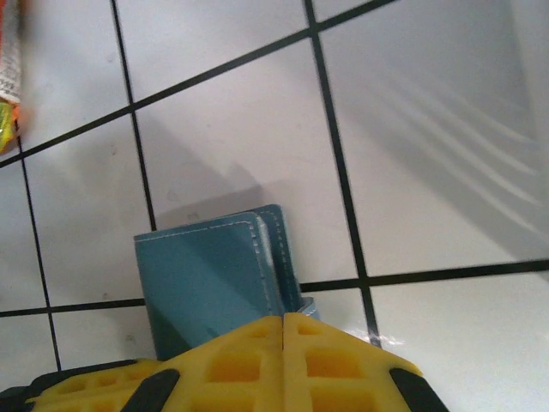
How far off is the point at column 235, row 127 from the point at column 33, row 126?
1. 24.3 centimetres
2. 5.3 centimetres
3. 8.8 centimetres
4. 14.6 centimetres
4
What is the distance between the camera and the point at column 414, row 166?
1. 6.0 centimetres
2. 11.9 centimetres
2
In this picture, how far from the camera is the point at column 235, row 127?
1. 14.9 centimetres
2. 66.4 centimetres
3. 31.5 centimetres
1
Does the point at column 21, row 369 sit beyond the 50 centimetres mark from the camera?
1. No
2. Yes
1
